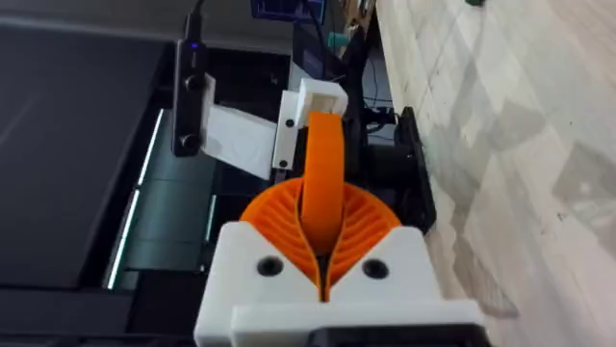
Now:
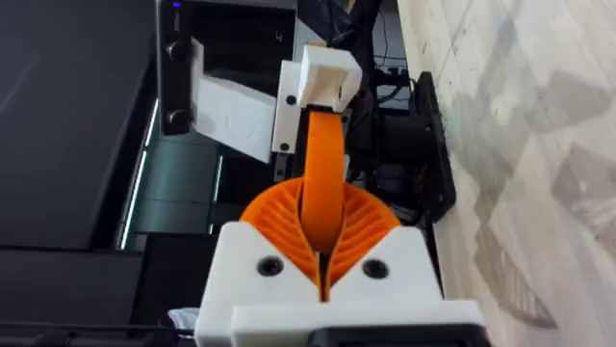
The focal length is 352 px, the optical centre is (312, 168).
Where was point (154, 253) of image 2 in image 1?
[144, 293]
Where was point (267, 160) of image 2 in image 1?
[267, 177]
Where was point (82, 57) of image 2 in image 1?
[83, 97]
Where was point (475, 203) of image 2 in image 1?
[452, 218]
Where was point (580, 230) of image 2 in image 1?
[532, 229]
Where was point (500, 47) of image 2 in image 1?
[465, 84]
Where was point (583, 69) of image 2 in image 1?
[526, 98]
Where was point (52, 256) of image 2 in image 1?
[37, 296]
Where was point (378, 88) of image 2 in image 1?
[368, 125]
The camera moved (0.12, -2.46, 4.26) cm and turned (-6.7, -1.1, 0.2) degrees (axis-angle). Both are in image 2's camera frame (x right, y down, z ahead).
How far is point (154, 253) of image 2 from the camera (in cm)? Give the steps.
Match in image 1: (144, 293)
Lens distortion: small
Corrected for the turn = (144, 293) rotated by (6.7, 1.1, -0.2) degrees = (158, 248)
Disparity in y = 248 - 253 = -5 px, too small to triangulate
Estimated depth ~ 182.8 cm
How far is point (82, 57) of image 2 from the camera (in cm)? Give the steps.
Match in image 1: (83, 97)
Lens distortion: small
Corrected for the turn = (83, 97) rotated by (6.7, 1.1, -0.2) degrees = (85, 55)
Disparity in x = 85 - 82 = 3 px, too small to triangulate
Estimated depth ~ 277.9 cm
